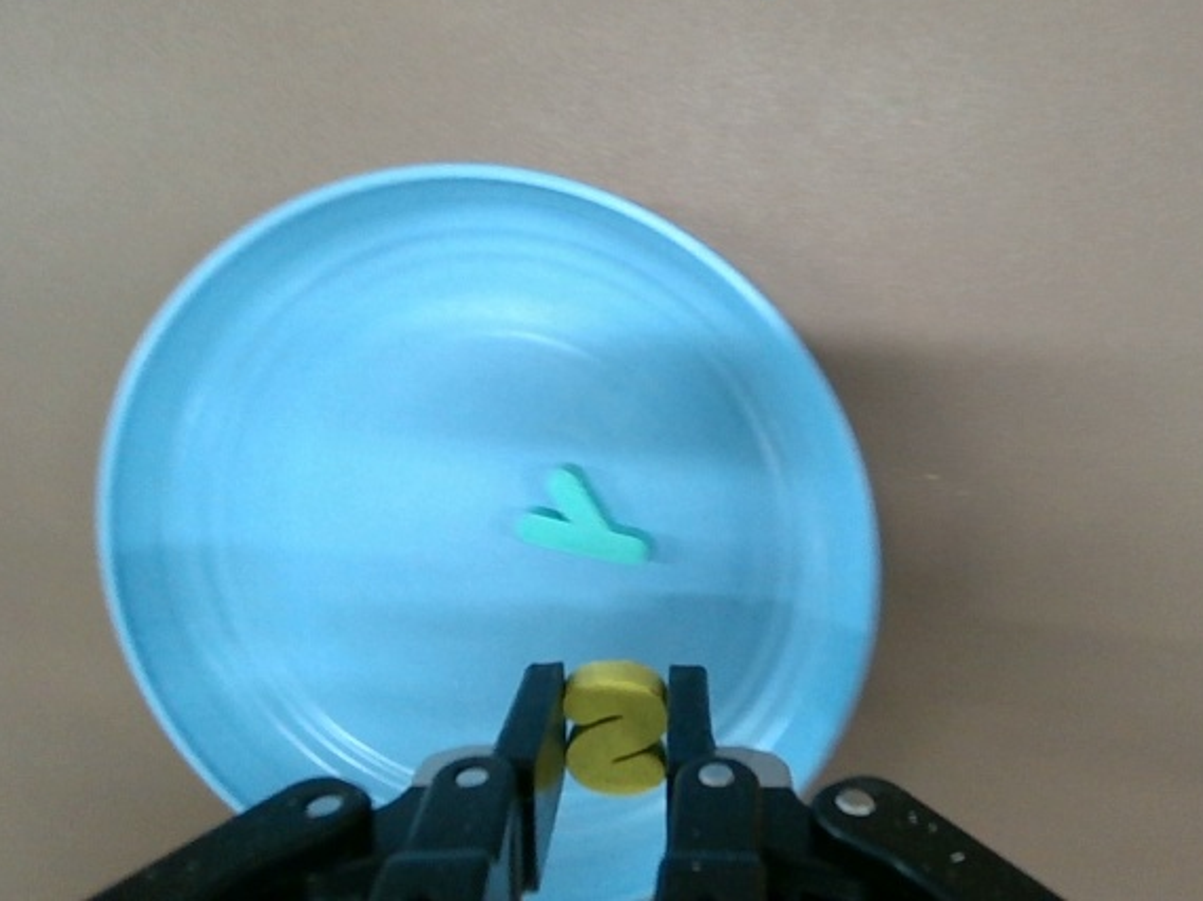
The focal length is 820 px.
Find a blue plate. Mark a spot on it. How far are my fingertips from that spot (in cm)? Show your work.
Where the fingertips would meet: at (613, 713), depth: about 16.4 cm
Blue plate: at (444, 372), depth: about 21.2 cm
Ahead = object depth - fingertip depth = 21.2 - 16.4 = 4.8 cm
Right of the fingertips: about -4.7 cm
Down from the fingertips: about -7.0 cm
Straight-line distance = sqrt(ahead^2 + right^2 + down^2) = sqrt(4.8^2 + (-4.7)^2 + (-7.0)^2) = 9.7 cm
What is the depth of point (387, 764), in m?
0.230
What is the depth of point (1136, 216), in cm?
19.9
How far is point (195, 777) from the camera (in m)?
0.249
